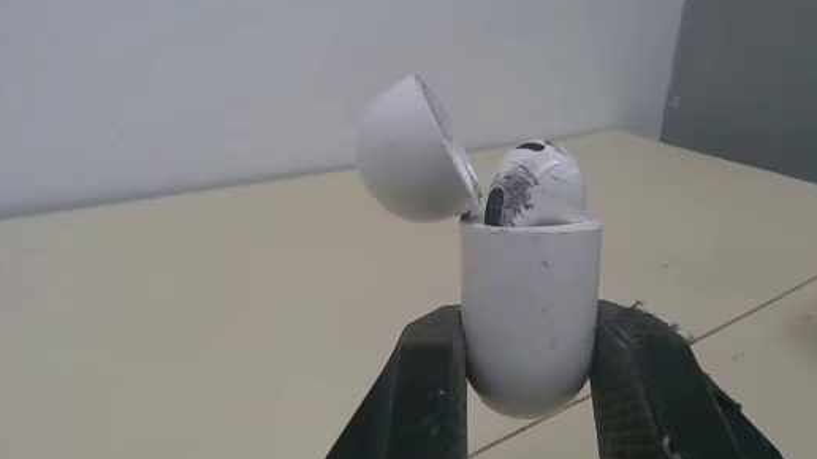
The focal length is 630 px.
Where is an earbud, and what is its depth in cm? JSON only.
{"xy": [535, 190], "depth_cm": 8.3}
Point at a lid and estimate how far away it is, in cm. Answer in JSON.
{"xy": [420, 174], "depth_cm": 8.2}
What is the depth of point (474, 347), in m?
0.085
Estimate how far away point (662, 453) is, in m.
0.063
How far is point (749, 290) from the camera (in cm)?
40.6
